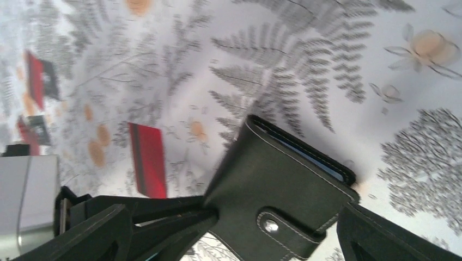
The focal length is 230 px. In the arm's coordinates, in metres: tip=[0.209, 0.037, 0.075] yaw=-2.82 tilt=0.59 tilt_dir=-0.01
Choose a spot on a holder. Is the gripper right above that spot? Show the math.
Holder: pixel (283, 185)
Where the gripper would land: (284, 170)
Error right in the picture ≈ 0.000 m
Error up in the picture ≈ -0.009 m
Picture right, in the arm's axes = (cos(yaw), sin(yaw)) = (cos(-2.82), sin(-2.82)) = (-0.949, -0.316)
Picture up, in the arm's axes = (-sin(yaw), cos(yaw)) = (0.316, -0.949)
Move = error right × picture right + error up × picture up = 0.000 × (-0.949, -0.316) + (-0.009) × (0.316, -0.949) = (-0.003, 0.009) m
Target = tip + move = (0.209, 0.037) + (-0.003, 0.009) = (0.206, 0.046) m
Length of the move = √((-0.003)² + 0.009²) = 0.009 m
Lined up (within 0.02 m)? 0.009 < 0.02, so yes
